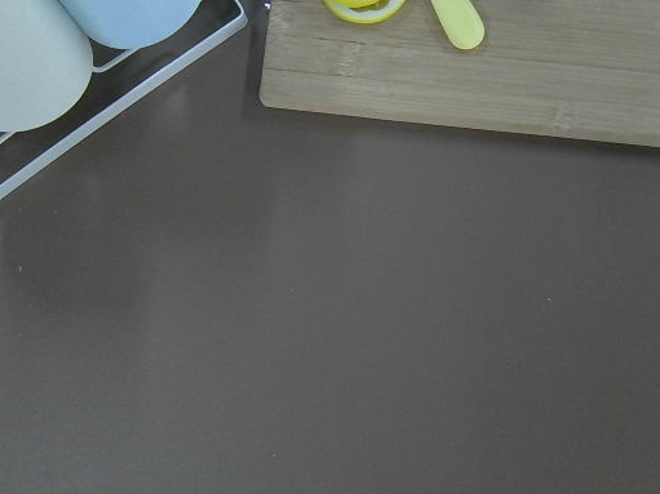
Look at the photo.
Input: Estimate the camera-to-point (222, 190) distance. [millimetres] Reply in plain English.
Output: Its depth is about 387 millimetres.
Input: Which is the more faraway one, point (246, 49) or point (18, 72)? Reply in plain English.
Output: That's point (246, 49).
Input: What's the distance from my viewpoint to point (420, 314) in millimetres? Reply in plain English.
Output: 376 millimetres.
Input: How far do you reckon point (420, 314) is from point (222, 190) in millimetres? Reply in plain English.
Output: I'd say 149 millimetres.
